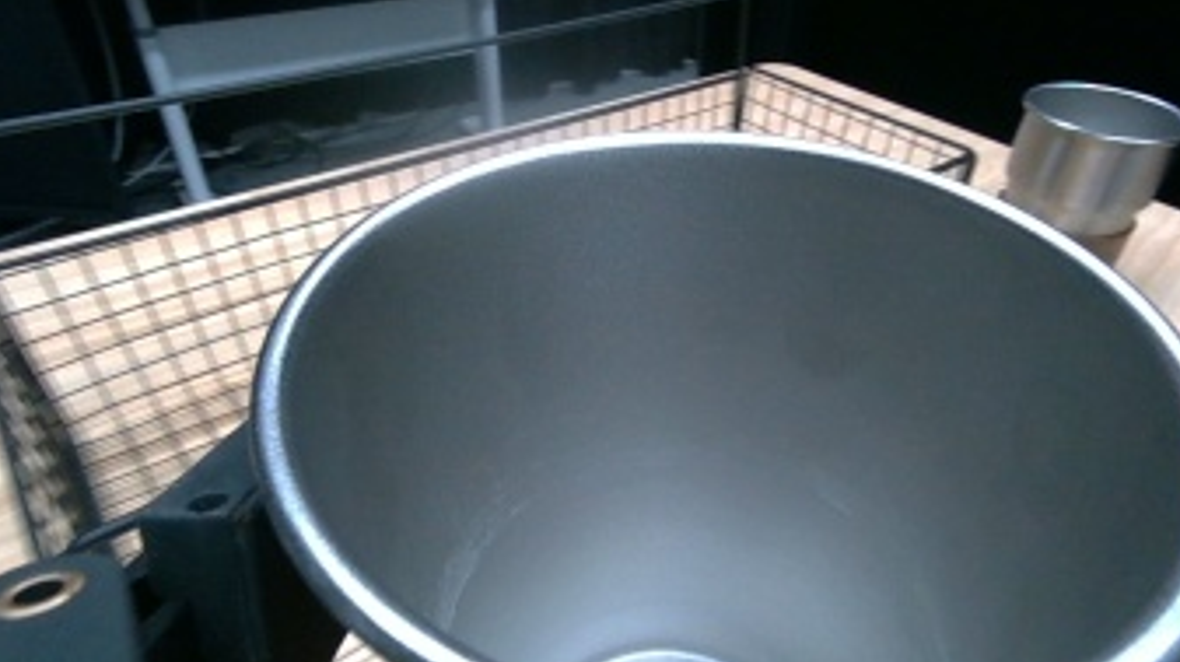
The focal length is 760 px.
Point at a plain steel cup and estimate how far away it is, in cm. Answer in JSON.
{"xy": [1090, 148], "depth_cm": 36.1}
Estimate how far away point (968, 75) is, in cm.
123.5
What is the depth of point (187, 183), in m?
1.61
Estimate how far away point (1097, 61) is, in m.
1.05
